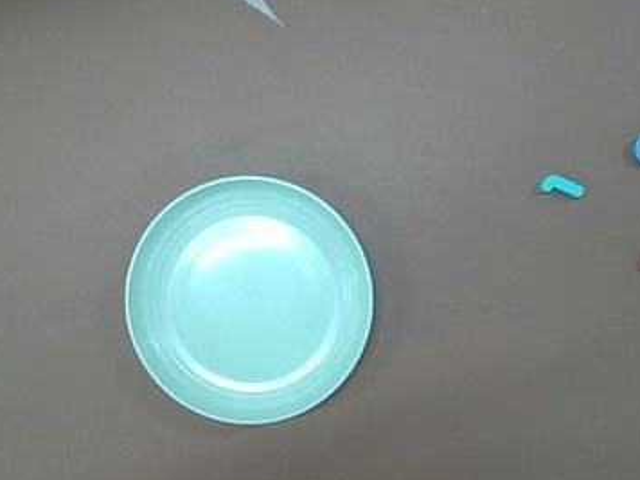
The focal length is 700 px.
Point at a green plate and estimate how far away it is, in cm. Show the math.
Position in the image: (250, 301)
Edge pixels: (161, 388), (337, 212)
Size in the image = √((337 - 161)² + (388 - 212)²) = 249 px
Real size ≈ 19.8 cm
Distance from the camera = focal length × real size / size in the image = 700 × 19.8 / 249 = 55.7 cm
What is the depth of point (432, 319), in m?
0.573
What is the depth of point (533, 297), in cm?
56.8
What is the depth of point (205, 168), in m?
0.575
